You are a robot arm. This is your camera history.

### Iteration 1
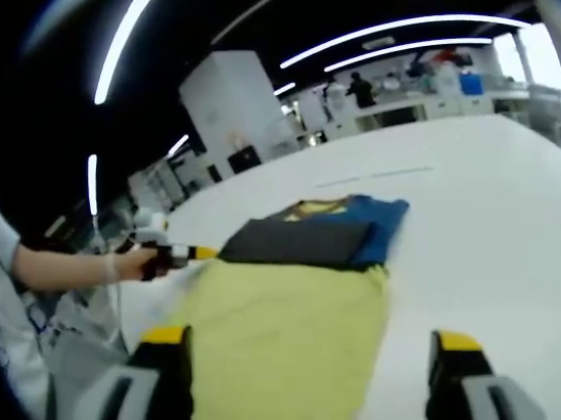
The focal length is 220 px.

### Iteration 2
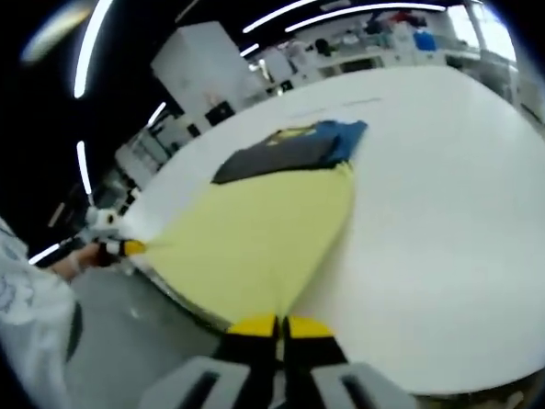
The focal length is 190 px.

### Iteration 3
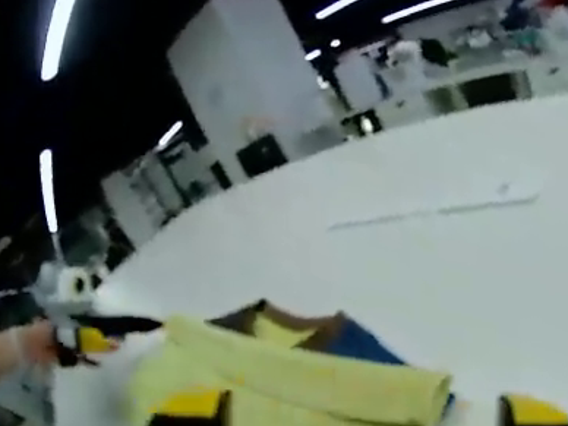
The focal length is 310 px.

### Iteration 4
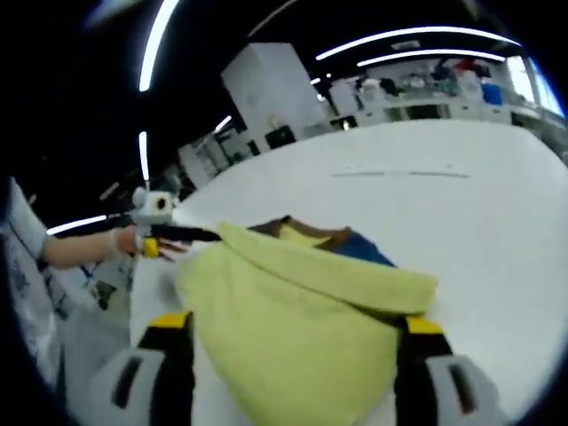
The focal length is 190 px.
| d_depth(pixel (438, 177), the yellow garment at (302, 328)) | 3.4 inches |
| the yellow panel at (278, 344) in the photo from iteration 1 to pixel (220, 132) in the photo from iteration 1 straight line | 126.0 inches |
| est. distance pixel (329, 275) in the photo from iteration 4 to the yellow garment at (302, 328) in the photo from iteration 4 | 2.3 inches |
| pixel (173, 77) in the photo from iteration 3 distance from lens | 126.2 inches |
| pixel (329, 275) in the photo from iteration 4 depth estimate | 6.8 inches |
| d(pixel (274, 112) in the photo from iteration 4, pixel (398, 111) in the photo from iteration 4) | 72.2 inches |
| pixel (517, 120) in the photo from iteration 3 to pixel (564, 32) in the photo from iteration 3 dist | 70.9 inches |
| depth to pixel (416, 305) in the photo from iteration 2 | 4.1 inches |
